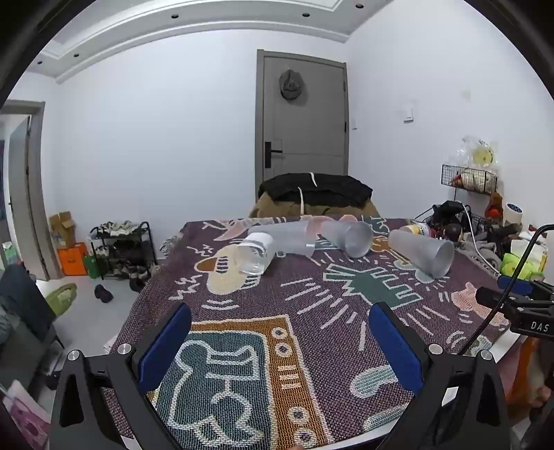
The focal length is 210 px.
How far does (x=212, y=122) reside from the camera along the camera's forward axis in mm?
1574

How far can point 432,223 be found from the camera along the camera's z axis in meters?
0.63

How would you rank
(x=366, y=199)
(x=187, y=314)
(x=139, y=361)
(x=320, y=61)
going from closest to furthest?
(x=139, y=361), (x=187, y=314), (x=366, y=199), (x=320, y=61)

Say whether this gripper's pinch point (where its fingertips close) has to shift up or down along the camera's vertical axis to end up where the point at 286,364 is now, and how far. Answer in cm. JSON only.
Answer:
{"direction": "down", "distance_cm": 10.8}

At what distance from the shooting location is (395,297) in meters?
0.33

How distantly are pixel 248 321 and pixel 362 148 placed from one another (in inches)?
71.49

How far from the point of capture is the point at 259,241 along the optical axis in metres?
0.41

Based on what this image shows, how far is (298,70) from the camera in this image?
4.981 feet

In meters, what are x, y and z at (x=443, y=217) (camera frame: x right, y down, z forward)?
(0.616, -0.087, 0.623)

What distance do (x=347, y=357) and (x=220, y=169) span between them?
1.79 meters

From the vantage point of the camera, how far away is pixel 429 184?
989 millimetres

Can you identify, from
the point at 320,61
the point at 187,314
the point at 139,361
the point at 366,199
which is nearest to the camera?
the point at 139,361

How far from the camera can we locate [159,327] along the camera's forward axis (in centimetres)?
7.7

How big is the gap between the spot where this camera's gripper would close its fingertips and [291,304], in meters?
0.21

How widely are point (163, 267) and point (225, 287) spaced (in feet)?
0.41

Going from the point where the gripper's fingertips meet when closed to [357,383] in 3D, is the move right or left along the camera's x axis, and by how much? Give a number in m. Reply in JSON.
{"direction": "right", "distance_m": 0.086}

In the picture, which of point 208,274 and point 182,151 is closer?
point 208,274

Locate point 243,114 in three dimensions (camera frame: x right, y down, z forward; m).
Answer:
(-0.303, -1.090, 1.604)

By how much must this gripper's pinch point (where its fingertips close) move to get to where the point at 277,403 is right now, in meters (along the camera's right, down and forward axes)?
(-0.001, 0.126, 0.036)

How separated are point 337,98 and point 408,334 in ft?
7.22

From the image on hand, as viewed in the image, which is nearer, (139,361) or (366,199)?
(139,361)

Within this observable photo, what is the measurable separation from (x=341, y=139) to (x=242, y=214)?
119.8cm

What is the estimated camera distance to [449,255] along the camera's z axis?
0.37m

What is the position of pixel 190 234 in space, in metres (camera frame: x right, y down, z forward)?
(-0.250, -0.017, 0.568)

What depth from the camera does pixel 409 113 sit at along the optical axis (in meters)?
1.01

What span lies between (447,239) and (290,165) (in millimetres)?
1537
